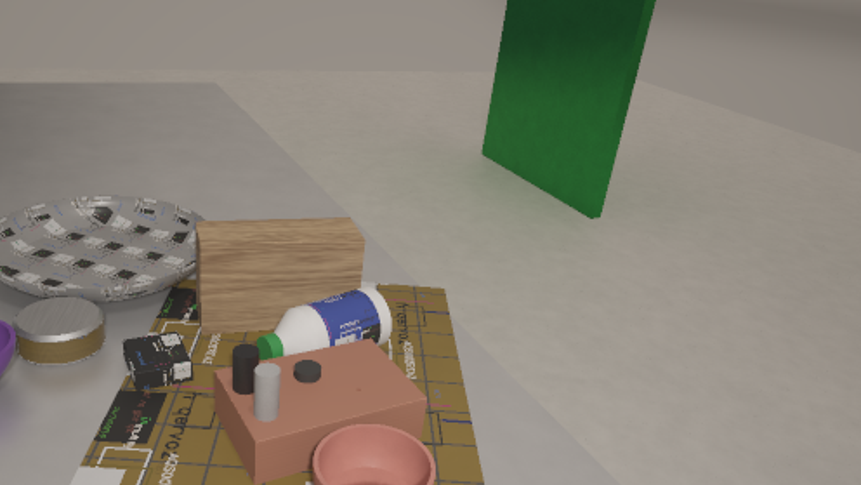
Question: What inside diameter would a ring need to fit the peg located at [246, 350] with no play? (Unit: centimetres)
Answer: 2 cm.

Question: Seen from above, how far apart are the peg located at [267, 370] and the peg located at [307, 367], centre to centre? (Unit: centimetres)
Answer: 7 cm.

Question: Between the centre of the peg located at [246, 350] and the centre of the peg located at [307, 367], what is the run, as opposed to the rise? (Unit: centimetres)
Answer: 6 cm.

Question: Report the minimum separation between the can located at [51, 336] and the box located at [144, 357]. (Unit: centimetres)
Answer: 3 cm.

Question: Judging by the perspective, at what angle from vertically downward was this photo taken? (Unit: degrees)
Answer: 67°.

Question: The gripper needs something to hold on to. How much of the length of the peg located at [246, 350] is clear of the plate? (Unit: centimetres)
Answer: 4 cm.

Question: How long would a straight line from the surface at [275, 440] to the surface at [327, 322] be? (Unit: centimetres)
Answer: 17 cm.

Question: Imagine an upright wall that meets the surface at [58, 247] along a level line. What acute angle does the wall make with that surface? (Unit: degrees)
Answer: 90°.

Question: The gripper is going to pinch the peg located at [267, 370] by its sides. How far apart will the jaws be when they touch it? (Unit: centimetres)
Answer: 2 cm.

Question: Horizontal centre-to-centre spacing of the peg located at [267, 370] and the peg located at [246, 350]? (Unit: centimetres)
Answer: 4 cm.

